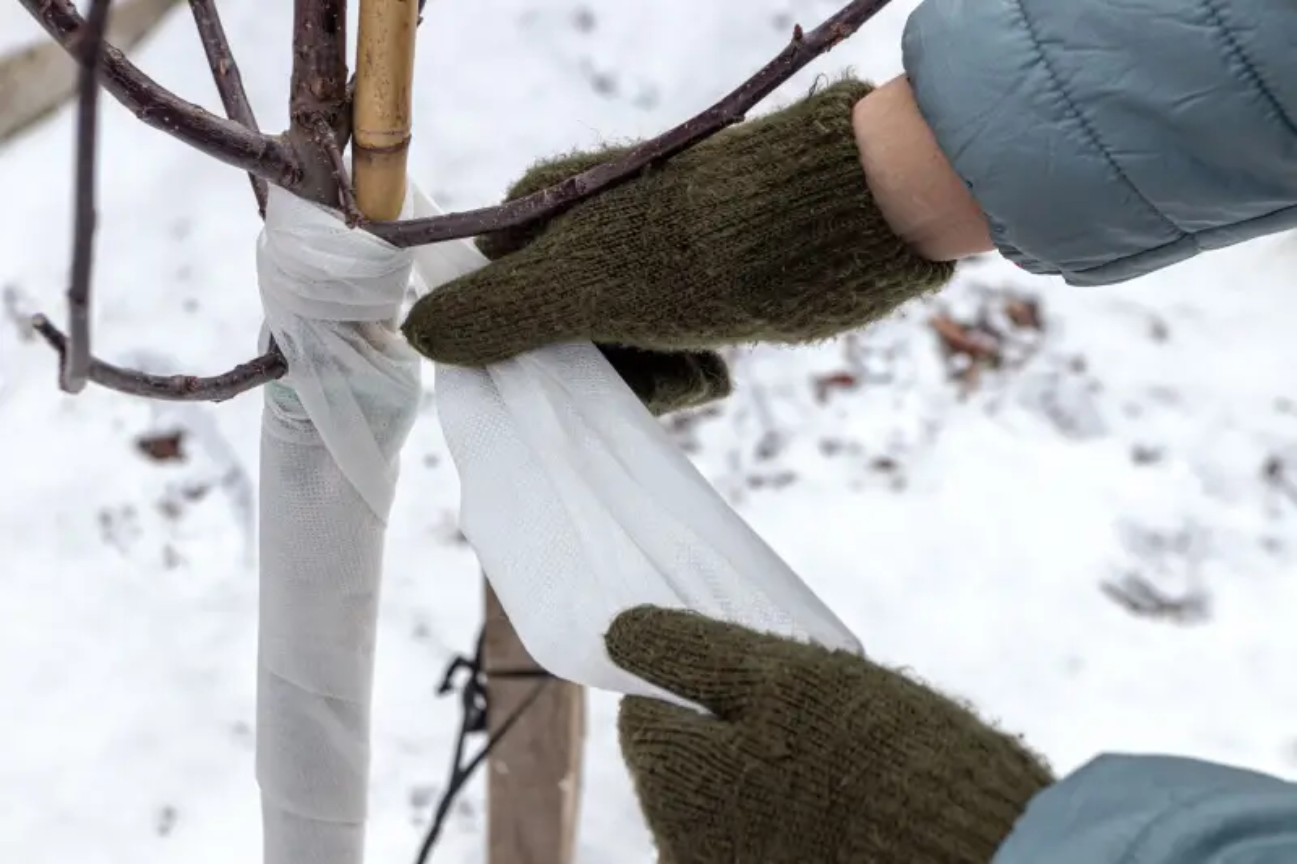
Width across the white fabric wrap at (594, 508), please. I'd estimate 91 mm.
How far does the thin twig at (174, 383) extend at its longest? It measures roughly 92 mm.
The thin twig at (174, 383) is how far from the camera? Approximately 563 mm.
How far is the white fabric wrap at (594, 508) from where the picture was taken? Depth: 611 mm.
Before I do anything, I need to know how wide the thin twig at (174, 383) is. That'd be about 8 mm.
